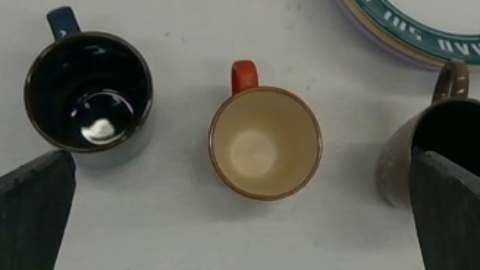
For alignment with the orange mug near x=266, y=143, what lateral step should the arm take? Right by 0.3 inches
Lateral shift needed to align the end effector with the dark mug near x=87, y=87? Left by 3.9 inches
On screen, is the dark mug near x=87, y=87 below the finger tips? No
